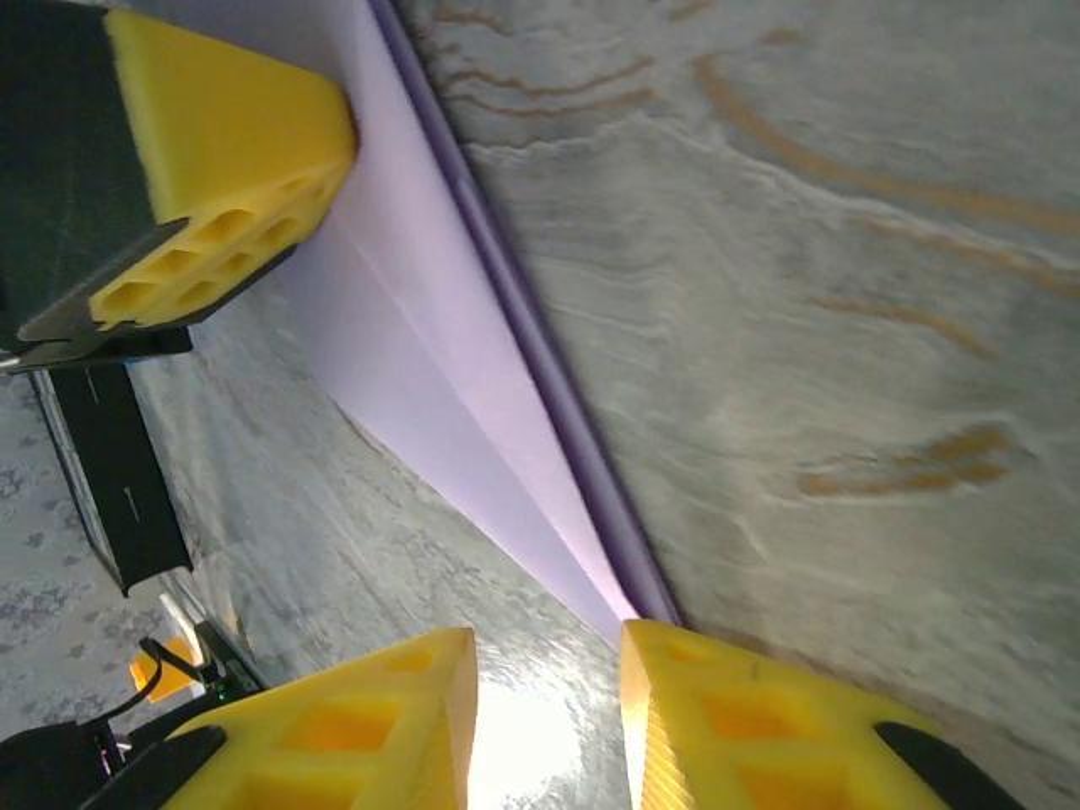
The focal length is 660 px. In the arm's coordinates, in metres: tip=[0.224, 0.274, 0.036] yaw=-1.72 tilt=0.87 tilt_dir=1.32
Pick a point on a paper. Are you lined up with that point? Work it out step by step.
Paper: at (407, 338)
Going straight down, the gripper lands at: (646, 594)
Offset right in the picture ≈ -0.066 m
Offset up in the picture ≈ 0.030 m
Picture right, in the arm's axes = (cos(yaw), sin(yaw)) = (cos(-1.72), sin(-1.72)) = (-0.149, -0.989)
Picture up, in the arm's axes = (-sin(yaw), cos(yaw)) = (0.989, -0.149)
Move = offset right × picture right + offset up × picture up = -0.066 × (-0.149, -0.989) + 0.030 × (0.989, -0.149) = (0.040, 0.061) m
Goal = tip + move = (0.224, 0.274) + (0.040, 0.061) = (0.264, 0.335) m
Distance to move = √(0.040² + 0.061²) = 0.073 m
Lined up (within 0.02 m)? 0.073 ≥ 0.02, so no
